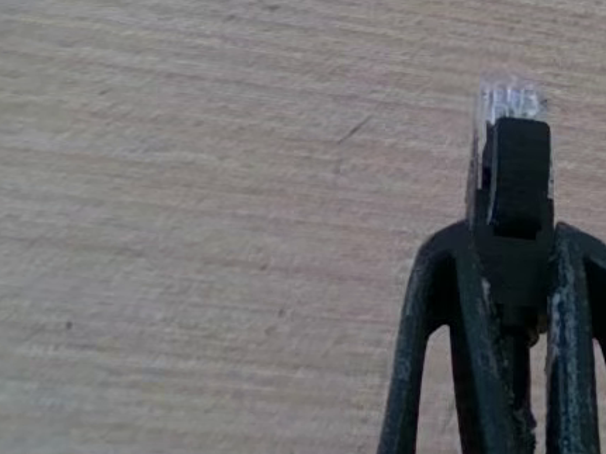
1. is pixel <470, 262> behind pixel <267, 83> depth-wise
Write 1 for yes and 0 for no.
0
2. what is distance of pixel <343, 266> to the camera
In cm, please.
16.0
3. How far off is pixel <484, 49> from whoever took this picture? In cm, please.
16.9
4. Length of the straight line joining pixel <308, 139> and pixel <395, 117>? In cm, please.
1.6
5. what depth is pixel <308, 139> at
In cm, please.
16.6
